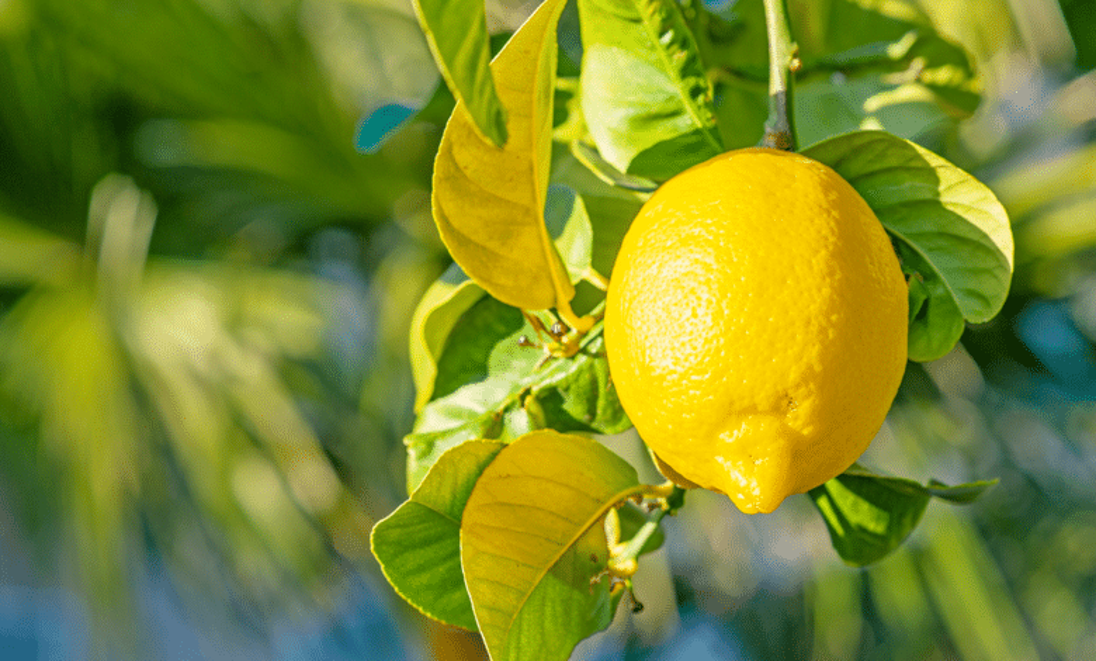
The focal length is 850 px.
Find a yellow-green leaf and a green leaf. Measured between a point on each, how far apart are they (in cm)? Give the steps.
Yellow-green leaf: at (433, 536), depth ≈ 20.8 cm
Green leaf: at (930, 229), depth ≈ 21.1 cm
Gap across the image ≈ 14.4 cm
Depth gap = 21.1 − 20.8 = 0.3 cm
Total distance = √(gap across the image² + depth gap²) = √(14.4² + 0.3²) = 14.4 cm
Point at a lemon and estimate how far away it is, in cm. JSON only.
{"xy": [756, 326], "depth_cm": 18.2}
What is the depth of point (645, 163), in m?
0.233
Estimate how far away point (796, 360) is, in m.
0.179
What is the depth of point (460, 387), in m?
0.248
